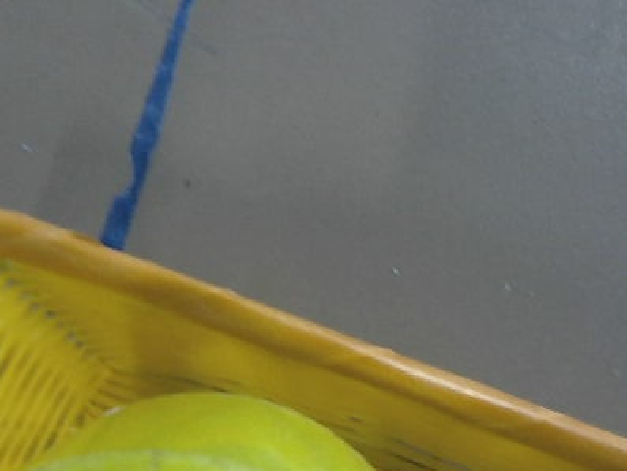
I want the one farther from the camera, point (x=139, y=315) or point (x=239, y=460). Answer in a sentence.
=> My answer is point (x=139, y=315).
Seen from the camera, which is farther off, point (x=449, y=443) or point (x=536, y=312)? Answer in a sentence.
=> My answer is point (x=536, y=312).
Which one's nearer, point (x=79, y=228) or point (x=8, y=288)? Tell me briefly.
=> point (x=8, y=288)
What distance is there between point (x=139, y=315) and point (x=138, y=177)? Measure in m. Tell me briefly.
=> About 0.082 m.
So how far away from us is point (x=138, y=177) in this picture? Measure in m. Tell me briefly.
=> 0.278 m, roughly.
